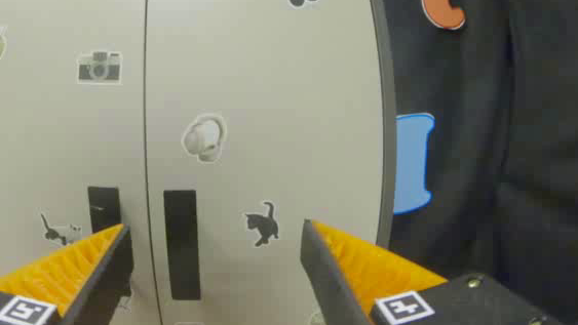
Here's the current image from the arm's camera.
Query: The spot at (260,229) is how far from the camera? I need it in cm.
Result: 31.4
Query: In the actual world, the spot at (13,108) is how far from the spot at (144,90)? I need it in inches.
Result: 5.6
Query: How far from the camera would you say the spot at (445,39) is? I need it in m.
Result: 0.780
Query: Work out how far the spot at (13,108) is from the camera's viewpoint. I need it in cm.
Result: 23.6
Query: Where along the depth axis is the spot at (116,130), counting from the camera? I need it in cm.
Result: 26.7
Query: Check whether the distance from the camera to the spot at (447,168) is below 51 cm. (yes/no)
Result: no
